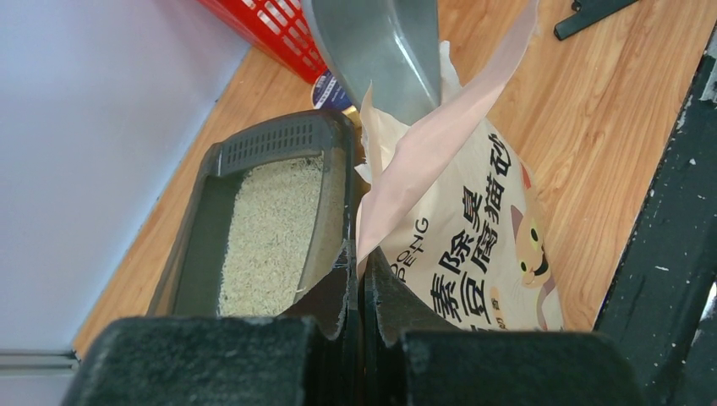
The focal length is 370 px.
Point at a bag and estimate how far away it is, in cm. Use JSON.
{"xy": [449, 209], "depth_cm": 17.7}
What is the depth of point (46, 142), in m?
0.56
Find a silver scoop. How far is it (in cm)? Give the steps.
Position in the image: (374, 34)
Edge pixels: (326, 62), (439, 62)
Span in the image = 439 - 326 = 113 px
Real span ~ 6.4 cm
Distance from the camera = focal length * real span / span in the image = 370 * 6.4 / 113 = 21.0 cm
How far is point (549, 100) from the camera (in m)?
0.42
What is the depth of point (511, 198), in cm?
23.1
